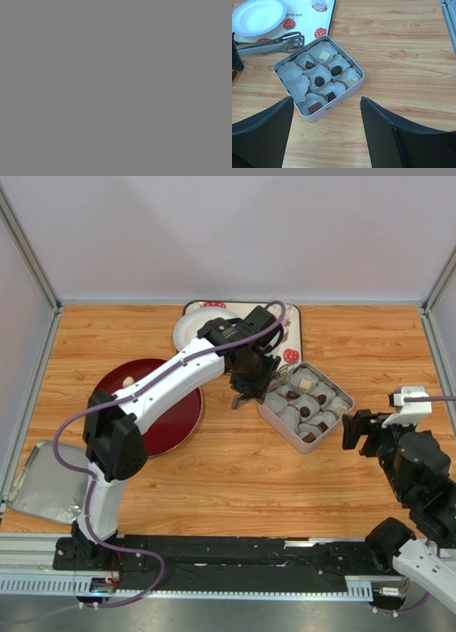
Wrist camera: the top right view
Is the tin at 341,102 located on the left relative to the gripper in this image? no
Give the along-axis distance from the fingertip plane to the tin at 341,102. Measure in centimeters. 12.8
